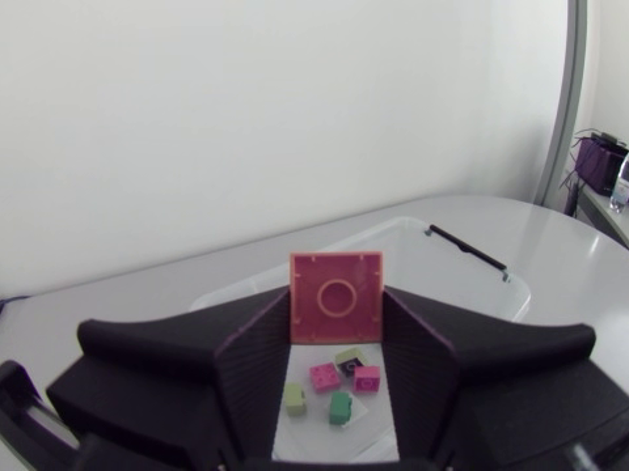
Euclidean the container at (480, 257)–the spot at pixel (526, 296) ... 70 mm
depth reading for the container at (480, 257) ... 283 mm
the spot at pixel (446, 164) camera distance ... 781 mm
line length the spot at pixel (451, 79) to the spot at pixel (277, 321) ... 782 mm
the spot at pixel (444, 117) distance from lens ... 687 mm
